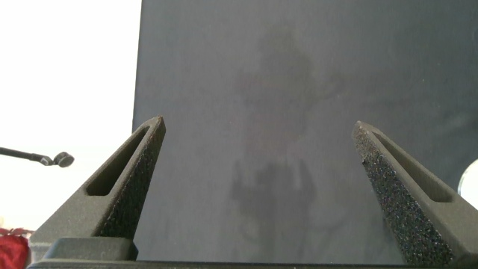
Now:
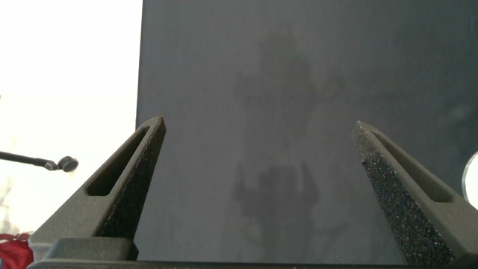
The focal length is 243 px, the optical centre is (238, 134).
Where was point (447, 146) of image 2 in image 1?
[444, 154]
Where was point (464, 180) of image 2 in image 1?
[459, 189]
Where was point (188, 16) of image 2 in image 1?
[190, 14]
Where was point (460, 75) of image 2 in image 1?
[460, 84]
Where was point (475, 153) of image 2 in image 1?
[472, 163]
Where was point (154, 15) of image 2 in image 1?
[155, 12]
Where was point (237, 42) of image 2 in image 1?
[239, 42]
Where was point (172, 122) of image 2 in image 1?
[170, 122]
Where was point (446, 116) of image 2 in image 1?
[444, 125]
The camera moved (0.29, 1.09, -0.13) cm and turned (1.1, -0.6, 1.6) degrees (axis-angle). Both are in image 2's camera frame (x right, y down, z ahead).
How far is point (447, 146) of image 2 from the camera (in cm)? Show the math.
Match in image 1: (444, 154)
Lens distortion: small
With the camera's turn undone = (444, 154) rotated by (-1.1, 0.6, -1.6) degrees = (449, 153)
Disparity in y = 153 - 146 = 7 px, too small to triangulate
Depth ≈ 36.8 cm
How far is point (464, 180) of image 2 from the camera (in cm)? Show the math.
Match in image 1: (459, 189)
Lens distortion: small
With the camera's turn undone = (459, 189) rotated by (-1.1, 0.6, -1.6) degrees = (466, 188)
Disparity in y = 188 - 180 = 8 px, too small to triangulate
Depth ≈ 35.6 cm
